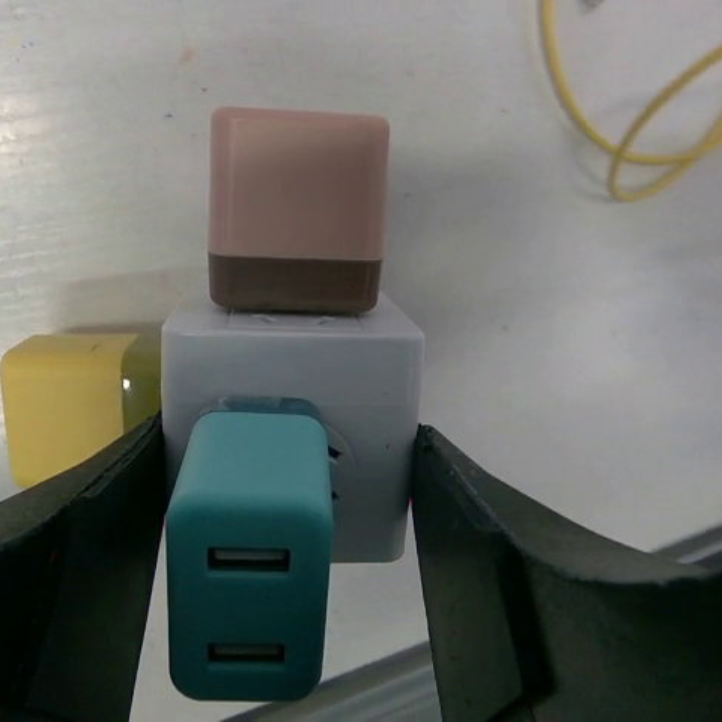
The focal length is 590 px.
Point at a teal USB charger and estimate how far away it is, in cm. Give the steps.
Location: (248, 557)
Opposite edges: (167, 551), (330, 551)
Span in pixels = 330 − 167 = 163 px
Real span ≈ 2.5 cm
Distance from the camera = focal length × real span ÷ span in pixels = 590 × 2.5 ÷ 163 = 9.0 cm
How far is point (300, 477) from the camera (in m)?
0.096
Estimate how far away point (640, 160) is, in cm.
23.6
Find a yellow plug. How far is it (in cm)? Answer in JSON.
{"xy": [66, 405], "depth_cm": 15.0}
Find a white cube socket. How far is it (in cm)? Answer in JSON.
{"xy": [291, 376], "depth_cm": 12.8}
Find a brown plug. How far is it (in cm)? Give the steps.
Location: (300, 211)
Opposite edges: (294, 311), (300, 112)
Span in pixels = √((300 − 294)² + (311 − 112)²) = 199 px
Real span ≈ 4.4 cm
Distance from the camera = focal length × real span ÷ span in pixels = 590 × 4.4 ÷ 199 = 13.0 cm
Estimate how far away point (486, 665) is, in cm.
8.3
